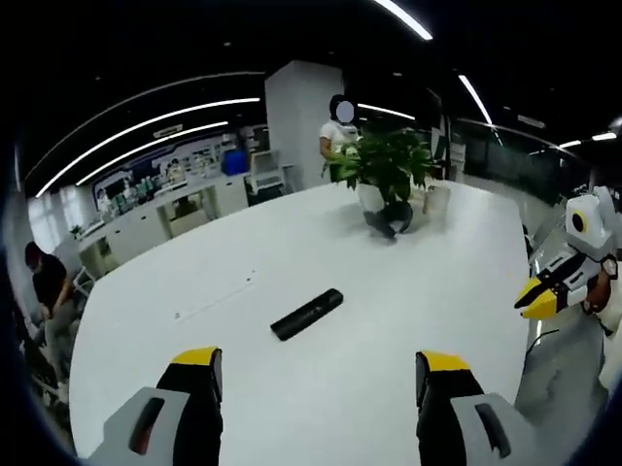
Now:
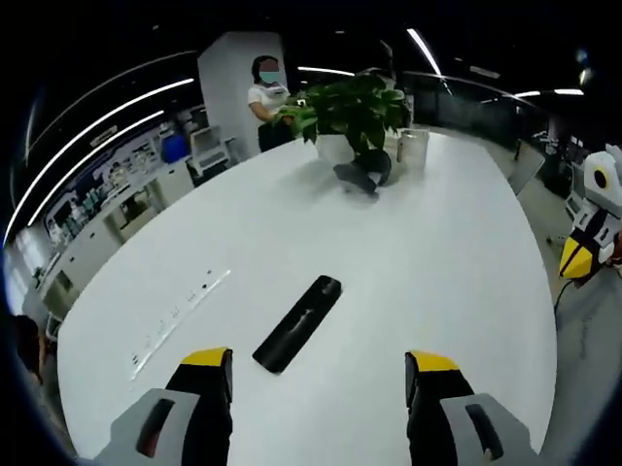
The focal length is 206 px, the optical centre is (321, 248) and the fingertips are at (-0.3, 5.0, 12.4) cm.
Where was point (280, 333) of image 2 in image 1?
[293, 317]
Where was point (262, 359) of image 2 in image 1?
[277, 329]
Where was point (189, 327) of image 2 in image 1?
[218, 310]
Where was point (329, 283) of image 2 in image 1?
[335, 295]
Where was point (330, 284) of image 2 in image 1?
[336, 296]
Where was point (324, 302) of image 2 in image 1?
[328, 306]
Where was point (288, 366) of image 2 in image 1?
[292, 339]
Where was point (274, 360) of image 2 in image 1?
[284, 332]
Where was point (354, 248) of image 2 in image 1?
[363, 275]
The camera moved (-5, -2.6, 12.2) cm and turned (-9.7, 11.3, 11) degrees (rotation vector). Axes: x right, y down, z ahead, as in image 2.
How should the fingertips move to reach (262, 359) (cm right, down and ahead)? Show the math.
Match in image 1: (277, 329)
Lens distortion: too large to triangulate
Depth by eye ≈ 20.7 cm
Right of the camera ≈ -6.8 cm
Down from the camera ≈ 12.8 cm
From the fingertips = (right, down, depth) - fingertips = (-6.8, 12.8, 20.7) - (-0.3, 5.0, 12.4) = (-6.5, 7.8, 8.3) cm
Between the fingers? no
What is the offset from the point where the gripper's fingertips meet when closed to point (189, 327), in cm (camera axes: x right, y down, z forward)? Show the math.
Match in image 1: (218, 310)
Lens distortion: too large to triangulate
Depth by eye ≈ 25.6 cm
Right of the camera ≈ -20.7 cm
Down from the camera ≈ 12.3 cm
From the fingertips = (right, down, depth) - fingertips = (-20.7, 12.3, 25.6) - (-0.3, 5.0, 12.4) = (-20.4, 7.3, 13.2) cm
Between the fingers? no
